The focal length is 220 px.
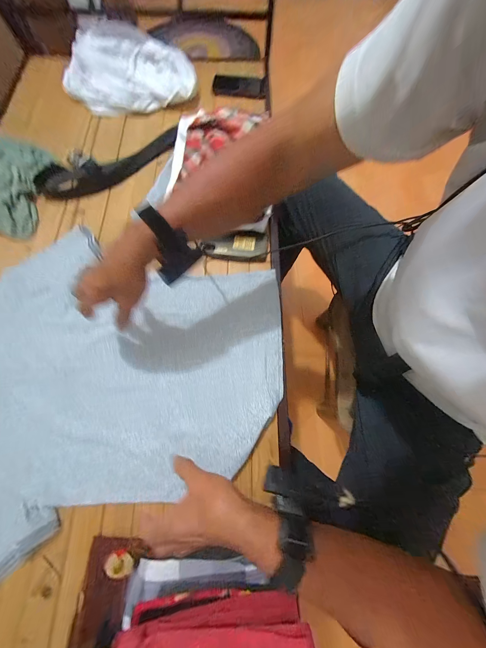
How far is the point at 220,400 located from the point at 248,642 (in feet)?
0.879

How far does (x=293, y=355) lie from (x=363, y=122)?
0.718 m

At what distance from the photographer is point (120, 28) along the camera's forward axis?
0.671 meters

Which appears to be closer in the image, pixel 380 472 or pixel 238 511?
pixel 238 511

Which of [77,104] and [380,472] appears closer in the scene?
[380,472]

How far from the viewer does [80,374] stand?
425 millimetres

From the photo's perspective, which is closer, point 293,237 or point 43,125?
point 293,237

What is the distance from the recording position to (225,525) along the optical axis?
0.237 metres

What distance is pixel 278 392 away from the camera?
418 millimetres

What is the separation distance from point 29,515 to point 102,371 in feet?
0.791

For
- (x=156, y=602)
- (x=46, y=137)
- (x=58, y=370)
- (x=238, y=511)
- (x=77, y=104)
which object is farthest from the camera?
(x=46, y=137)

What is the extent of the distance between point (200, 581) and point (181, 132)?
2.817 ft

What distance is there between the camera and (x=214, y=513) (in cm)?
24.6

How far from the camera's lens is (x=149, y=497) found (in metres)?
0.366

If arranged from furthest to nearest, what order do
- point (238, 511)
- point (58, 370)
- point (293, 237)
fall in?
point (293, 237), point (58, 370), point (238, 511)

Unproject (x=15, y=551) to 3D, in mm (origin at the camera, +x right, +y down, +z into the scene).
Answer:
(-348, 349, 337)

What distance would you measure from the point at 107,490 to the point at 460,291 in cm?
55.1

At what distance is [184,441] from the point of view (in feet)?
1.291

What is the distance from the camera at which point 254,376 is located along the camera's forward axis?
1.397 feet

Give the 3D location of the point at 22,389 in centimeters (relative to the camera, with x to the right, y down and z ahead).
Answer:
(-41.3, 12.3, 41.2)

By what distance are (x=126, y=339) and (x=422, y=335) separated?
0.477m

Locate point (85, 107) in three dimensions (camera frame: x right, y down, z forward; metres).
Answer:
(-0.463, -0.636, 0.645)

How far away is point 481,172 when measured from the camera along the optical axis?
191mm
